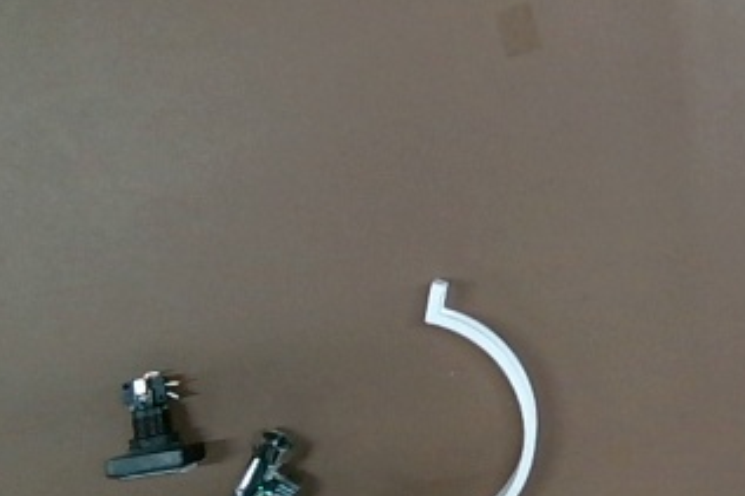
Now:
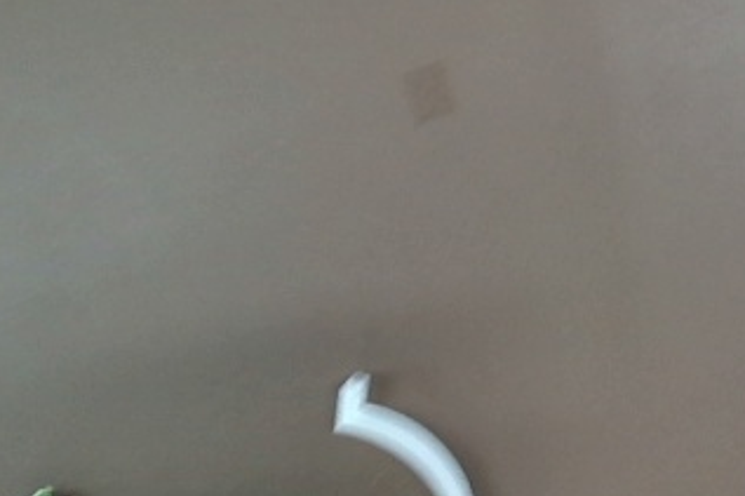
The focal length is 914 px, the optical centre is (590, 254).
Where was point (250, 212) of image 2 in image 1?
[355, 129]
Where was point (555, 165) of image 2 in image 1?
[626, 99]
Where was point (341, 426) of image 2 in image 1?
[424, 323]
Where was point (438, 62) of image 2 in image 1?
[528, 3]
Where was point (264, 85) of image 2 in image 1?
[373, 17]
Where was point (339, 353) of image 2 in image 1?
[427, 258]
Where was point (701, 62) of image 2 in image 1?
out of view
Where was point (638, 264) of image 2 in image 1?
[694, 190]
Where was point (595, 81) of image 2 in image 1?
[665, 26]
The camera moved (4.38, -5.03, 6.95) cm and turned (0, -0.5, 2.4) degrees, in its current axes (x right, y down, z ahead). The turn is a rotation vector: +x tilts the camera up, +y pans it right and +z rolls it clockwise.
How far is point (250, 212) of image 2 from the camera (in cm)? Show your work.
Match in image 1: (355, 129)
Lens distortion: small
Corrected for the turn = (355, 129) rotated by (0, 0.5, -2.4) degrees = (358, 139)
Parallax in x = 358 - 250 = 108 px
Pixels from centre = 358 - 590 = -232 px
Depth = (focal length * move right - pixels from centre * move ahead) / parallax = (914 * 4.38 - (-232) * 6.95) / 108 = (4003.32 - (-1612.4)) / 108 = 5615.72 / 108 = 52.0 cm
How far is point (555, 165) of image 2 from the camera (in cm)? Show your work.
Match in image 1: (626, 99)
Lens distortion: small
Corrected for the turn = (626, 99) rotated by (0, 0.5, -2.4) degrees = (627, 97)
Parallax in x = 627 - 555 = 72 px
Pixels from centre = 627 - 590 = 37 px
Depth = (focal length * move right - pixels from centre * move ahead) / parallax = (914 * 4.38 - 37 * 6.95) / 72 = (4003.32 - 257.15) / 72 = 3746.17 / 72 = 52.0 cm
